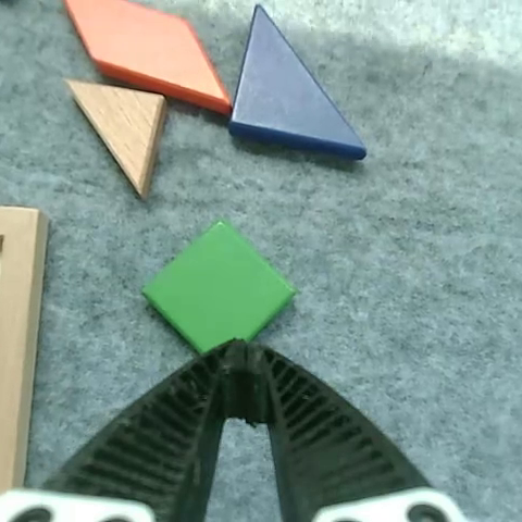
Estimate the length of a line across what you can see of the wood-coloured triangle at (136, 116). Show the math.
Physical size ≈ 2.5 cm
Edges: (102, 140), (164, 98)
Size in pixels = √((164 − 102)² + (140 − 98)²) = 75 px
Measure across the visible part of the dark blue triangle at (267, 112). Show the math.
Physical size ≈ 3.4 cm
Edges: (236, 136), (315, 78)
Size in pixels = √((315 − 236)² + (136 − 78)²) = 98 px
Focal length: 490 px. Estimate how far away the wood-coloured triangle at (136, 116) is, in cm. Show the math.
Distance = focal length × physical size ÷ size in pixels = 490 × 2.5 ÷ 75 = 16.3 cm
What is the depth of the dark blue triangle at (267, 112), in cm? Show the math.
Distance = focal length × physical size ÷ size in pixels = 490 × 3.4 ÷ 98 = 17.0 cm
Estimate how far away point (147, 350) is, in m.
0.162
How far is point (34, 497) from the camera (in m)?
0.070
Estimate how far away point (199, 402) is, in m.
0.100
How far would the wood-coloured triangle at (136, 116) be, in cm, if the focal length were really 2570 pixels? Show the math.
Distance = focal length × physical size ÷ size in pixels = 2570 × 2.5 ÷ 75 = 85.7 cm
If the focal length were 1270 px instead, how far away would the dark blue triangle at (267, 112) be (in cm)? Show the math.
Distance = focal length × physical size ÷ size in pixels = 1270 × 3.4 ÷ 98 = 44.1 cm
